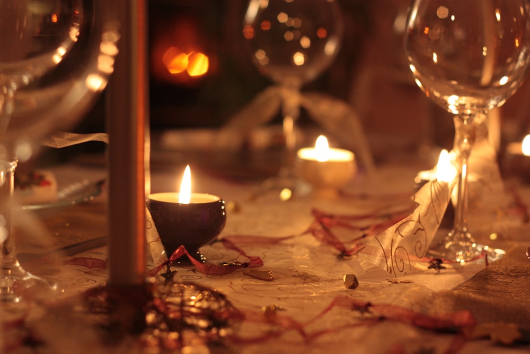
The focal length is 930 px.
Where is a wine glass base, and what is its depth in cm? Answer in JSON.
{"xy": [463, 249], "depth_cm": 74.6}
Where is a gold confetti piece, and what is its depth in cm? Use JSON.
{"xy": [497, 332], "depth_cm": 57.4}
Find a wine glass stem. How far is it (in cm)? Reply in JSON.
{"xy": [462, 182], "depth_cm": 75.6}
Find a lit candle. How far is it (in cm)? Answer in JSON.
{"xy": [187, 217], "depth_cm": 69.6}
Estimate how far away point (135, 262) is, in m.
0.569
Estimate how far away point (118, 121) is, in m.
0.567
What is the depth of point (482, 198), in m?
0.894
